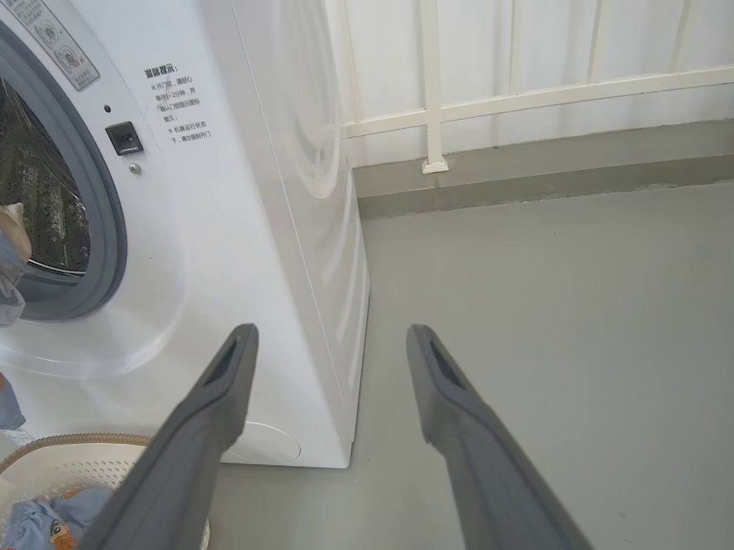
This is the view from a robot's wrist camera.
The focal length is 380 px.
- What distance separates the raised kerb near (558, 176) from the camera?
a) 426 millimeters
b) 629 millimeters
c) 930 millimeters
- c) 930 millimeters
- Give me the depth of the spot at (613, 153).
a) 505 millimeters
b) 3342 millimeters
c) 949 millimeters
d) 1781 millimeters
- c) 949 millimeters
- From where the camera sits, does the spot at (141, 256) lie nearer than the spot at (594, 435)?
a) No
b) Yes
- b) Yes
- Given the spot at (535, 76) and the spot at (295, 506), return the one closer to the camera.
a) the spot at (535, 76)
b) the spot at (295, 506)
- b) the spot at (295, 506)
